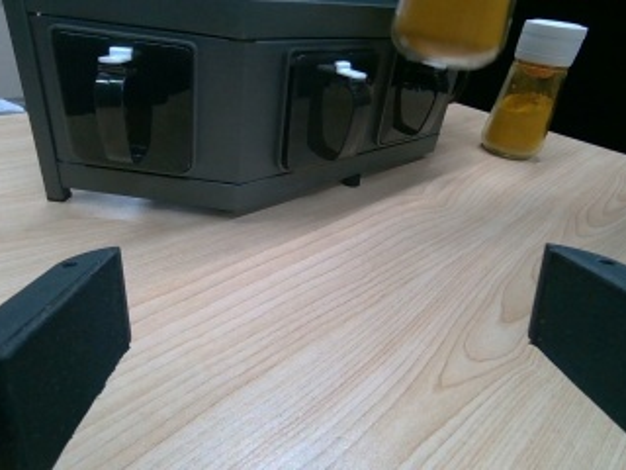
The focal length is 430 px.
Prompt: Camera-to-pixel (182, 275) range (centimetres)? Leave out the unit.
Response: 27.5

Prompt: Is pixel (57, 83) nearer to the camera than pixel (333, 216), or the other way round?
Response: pixel (57, 83)

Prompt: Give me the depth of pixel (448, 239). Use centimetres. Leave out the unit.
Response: 36.0

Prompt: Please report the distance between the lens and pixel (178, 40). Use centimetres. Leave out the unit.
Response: 26.5

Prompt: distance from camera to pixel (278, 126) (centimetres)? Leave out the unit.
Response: 32.0

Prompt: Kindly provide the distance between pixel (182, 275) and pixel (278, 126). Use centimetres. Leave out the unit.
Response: 13.1

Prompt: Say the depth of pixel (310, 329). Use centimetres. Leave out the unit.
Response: 25.0

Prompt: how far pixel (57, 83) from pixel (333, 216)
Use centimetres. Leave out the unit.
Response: 22.9

